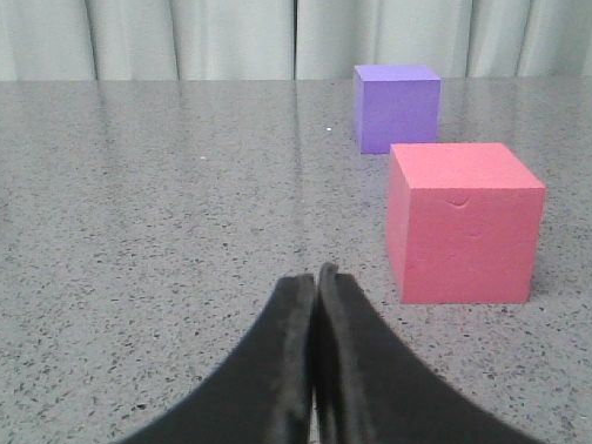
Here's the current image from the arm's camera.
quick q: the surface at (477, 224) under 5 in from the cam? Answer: No
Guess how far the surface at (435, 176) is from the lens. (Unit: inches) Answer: Around 10.1 in
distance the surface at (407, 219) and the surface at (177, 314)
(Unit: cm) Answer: Around 11.3 cm
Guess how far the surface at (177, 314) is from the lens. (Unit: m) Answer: Around 0.271 m
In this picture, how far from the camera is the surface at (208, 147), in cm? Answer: Around 47.9 cm
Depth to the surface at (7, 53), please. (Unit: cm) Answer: Around 68.7 cm
